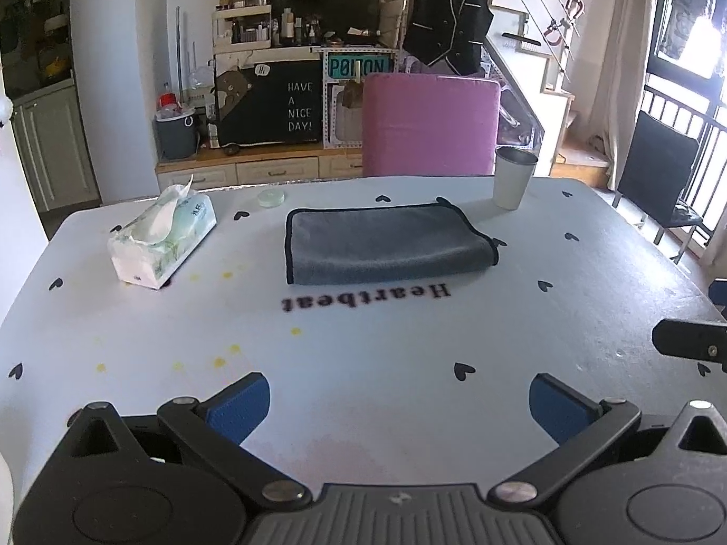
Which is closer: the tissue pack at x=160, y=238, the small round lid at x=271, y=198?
the tissue pack
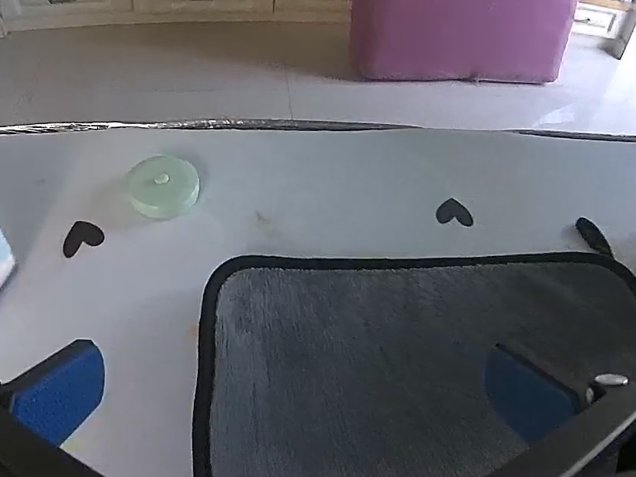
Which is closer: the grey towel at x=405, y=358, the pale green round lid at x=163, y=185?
the grey towel
